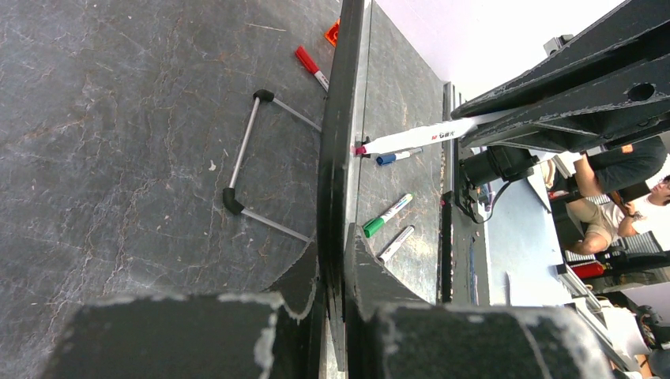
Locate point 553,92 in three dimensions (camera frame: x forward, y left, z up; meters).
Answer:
(0.176, -0.110, 0.051)

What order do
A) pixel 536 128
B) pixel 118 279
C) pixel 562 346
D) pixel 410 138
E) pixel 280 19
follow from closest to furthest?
pixel 562 346 < pixel 410 138 < pixel 536 128 < pixel 118 279 < pixel 280 19

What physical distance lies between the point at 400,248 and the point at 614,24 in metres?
0.347

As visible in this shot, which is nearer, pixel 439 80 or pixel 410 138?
pixel 410 138

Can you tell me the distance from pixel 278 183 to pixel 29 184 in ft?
0.640

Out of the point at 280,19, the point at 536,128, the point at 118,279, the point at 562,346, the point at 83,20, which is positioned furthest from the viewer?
the point at 280,19

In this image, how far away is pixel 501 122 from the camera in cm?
18.1

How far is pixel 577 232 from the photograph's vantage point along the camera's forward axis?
3.374 meters

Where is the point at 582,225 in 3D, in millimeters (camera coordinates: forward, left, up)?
(3446, -2458, -348)

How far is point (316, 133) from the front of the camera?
16.97 inches

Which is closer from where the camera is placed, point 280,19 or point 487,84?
point 280,19

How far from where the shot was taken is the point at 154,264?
9.75 inches

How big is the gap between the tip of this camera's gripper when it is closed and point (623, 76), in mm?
152

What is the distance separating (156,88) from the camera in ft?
0.980

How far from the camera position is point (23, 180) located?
0.697 feet

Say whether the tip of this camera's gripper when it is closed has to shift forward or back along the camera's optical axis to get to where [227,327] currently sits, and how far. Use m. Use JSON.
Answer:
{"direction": "back", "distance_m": 0.116}

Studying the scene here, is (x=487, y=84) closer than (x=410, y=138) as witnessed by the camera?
No

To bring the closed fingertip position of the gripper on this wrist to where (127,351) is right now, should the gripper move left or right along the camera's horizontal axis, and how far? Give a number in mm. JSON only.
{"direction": "left", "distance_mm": 18}

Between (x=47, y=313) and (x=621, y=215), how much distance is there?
168.16 inches

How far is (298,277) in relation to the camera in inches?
3.60

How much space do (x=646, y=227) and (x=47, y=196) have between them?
431.2 centimetres

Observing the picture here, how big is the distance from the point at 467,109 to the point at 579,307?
0.975 meters

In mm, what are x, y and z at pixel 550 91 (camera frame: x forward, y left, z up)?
(176, -109, 52)

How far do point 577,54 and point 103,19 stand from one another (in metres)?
0.349

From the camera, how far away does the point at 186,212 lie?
27.8cm

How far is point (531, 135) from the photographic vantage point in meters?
0.206

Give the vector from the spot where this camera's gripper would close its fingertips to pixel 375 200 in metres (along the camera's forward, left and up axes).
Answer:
(0.318, -0.050, 0.005)
